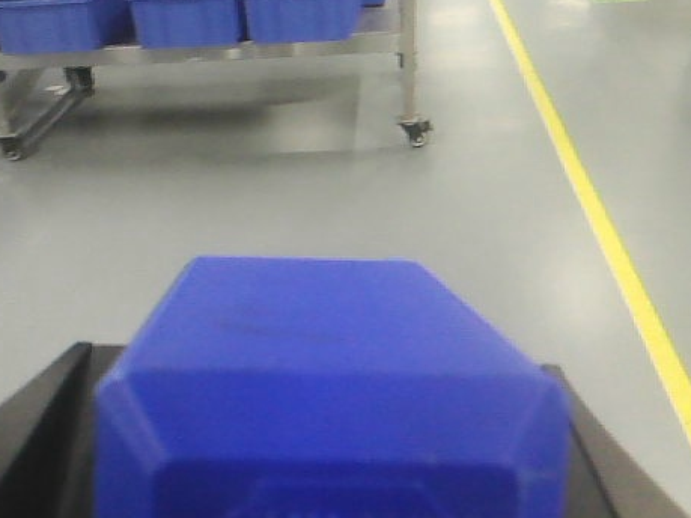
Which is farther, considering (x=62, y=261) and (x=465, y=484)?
(x=62, y=261)

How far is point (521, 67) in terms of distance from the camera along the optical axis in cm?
303.9

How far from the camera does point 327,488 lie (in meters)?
0.068

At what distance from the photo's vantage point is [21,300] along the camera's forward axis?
1.866 metres

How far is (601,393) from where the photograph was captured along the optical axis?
1533mm

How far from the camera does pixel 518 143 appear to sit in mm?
2473

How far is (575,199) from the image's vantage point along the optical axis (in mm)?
2160

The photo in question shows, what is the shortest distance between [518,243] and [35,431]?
6.448 feet

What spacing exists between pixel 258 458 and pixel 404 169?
2322 millimetres

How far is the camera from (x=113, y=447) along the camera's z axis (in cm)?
7.1

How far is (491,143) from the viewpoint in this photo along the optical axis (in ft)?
8.150

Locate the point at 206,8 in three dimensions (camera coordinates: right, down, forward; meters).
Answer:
(-0.421, -0.764, 2.231)

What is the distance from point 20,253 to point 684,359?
5.558 feet

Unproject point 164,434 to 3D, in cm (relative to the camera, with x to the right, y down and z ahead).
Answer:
(-1.7, 1.6, 6.8)

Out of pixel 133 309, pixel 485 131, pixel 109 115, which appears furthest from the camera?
pixel 109 115

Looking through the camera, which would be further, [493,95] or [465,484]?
[493,95]

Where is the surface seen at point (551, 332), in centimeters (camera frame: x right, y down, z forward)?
(45.8, 16.2, 169.5)

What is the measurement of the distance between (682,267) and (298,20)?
126.6 centimetres

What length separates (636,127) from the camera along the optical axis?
2524 millimetres

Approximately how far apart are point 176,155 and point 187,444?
256.4 cm

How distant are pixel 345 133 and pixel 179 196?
65.9cm

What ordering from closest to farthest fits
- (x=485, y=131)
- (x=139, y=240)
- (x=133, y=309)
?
1. (x=133, y=309)
2. (x=139, y=240)
3. (x=485, y=131)

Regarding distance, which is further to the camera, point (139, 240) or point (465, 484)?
point (139, 240)
